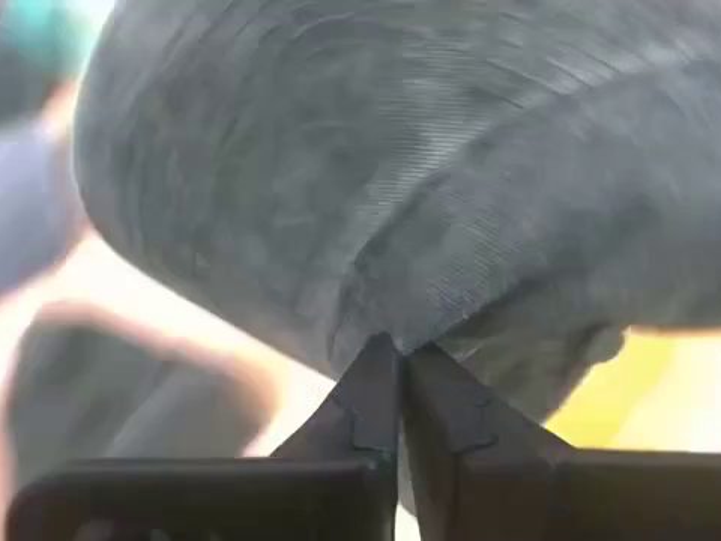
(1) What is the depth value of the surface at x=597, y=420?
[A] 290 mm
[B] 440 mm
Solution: A
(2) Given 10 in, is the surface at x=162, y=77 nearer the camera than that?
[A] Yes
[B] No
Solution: A
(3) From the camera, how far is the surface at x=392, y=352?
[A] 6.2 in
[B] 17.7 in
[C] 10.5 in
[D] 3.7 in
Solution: D
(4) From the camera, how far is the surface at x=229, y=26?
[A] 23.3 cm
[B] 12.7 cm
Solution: B
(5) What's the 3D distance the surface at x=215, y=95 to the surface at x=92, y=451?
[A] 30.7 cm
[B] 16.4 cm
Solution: A
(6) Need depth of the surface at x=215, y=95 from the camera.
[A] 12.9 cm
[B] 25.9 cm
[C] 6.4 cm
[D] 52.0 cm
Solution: A
